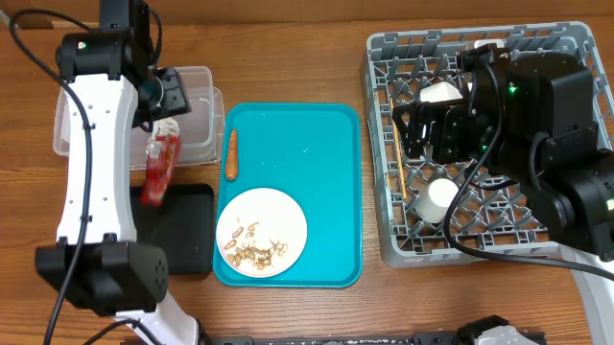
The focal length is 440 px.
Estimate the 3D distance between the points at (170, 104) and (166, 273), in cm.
26.2
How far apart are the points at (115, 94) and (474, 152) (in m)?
0.388
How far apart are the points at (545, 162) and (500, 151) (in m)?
0.059
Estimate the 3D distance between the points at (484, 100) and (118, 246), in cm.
45.3
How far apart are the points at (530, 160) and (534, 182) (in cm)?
3.8
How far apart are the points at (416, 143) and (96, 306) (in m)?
0.399
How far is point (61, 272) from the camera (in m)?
0.420
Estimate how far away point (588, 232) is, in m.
0.340
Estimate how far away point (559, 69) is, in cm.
36.3
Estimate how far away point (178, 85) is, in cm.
66.0
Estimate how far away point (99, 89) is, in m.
0.463
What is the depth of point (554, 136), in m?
0.369
